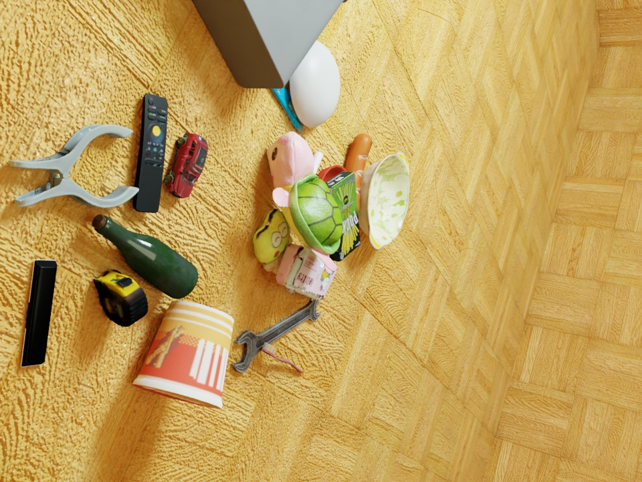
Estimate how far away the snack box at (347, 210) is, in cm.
113.9
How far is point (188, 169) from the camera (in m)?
0.828
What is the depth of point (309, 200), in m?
0.953
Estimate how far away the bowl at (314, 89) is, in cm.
105.5
